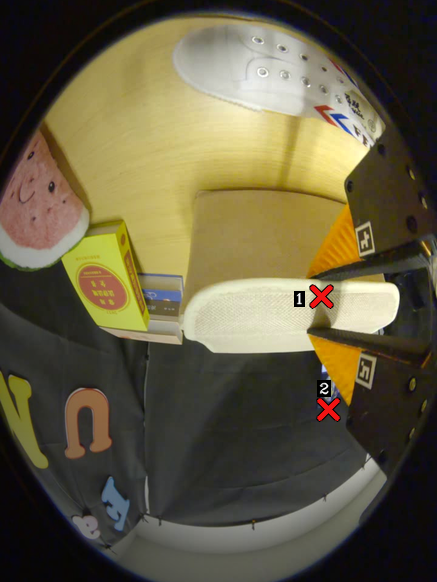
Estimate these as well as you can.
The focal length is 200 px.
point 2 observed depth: 33.1 inches
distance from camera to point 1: 4.5 inches
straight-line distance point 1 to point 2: 48.3 inches
